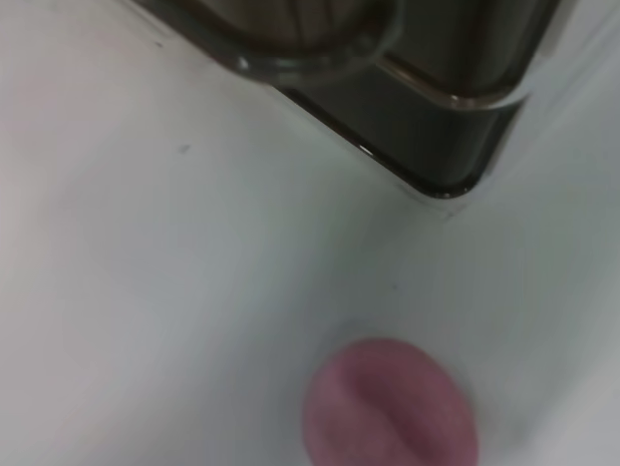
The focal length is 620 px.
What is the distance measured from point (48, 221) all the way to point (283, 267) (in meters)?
0.120

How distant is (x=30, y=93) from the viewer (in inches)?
12.47

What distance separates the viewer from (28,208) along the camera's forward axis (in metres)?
0.307

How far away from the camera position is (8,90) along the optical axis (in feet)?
1.042

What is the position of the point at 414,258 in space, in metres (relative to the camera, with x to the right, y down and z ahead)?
(0.049, 0.012, 0.293)

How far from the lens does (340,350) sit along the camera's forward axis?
281 millimetres

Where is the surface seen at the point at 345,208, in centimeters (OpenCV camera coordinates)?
(1.7, -1.2, 30.2)

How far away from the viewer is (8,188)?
309 millimetres

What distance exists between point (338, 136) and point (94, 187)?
124 millimetres

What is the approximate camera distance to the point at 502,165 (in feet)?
0.961

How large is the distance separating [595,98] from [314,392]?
19.9cm

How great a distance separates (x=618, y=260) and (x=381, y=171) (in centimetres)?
11.6

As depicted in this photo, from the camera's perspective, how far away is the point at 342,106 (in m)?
0.272

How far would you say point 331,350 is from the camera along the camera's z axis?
0.282 metres

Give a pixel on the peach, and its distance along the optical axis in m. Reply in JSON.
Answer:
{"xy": [391, 410], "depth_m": 0.263}
